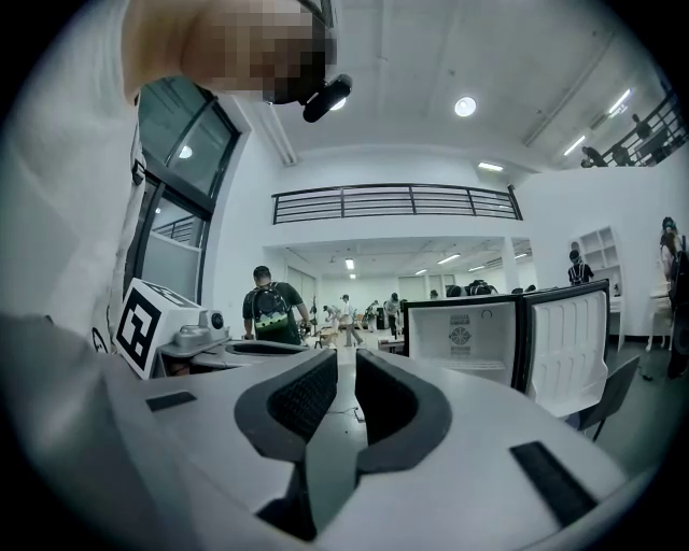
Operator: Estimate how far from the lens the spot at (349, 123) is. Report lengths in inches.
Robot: around 109.8 in
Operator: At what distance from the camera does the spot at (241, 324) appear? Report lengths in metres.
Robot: around 2.347 m
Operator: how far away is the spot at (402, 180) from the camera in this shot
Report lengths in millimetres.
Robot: around 3289 mm
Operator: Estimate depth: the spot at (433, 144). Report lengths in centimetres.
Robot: around 314.8 cm
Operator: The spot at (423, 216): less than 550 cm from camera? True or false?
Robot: true
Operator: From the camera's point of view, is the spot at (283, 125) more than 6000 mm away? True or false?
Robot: false
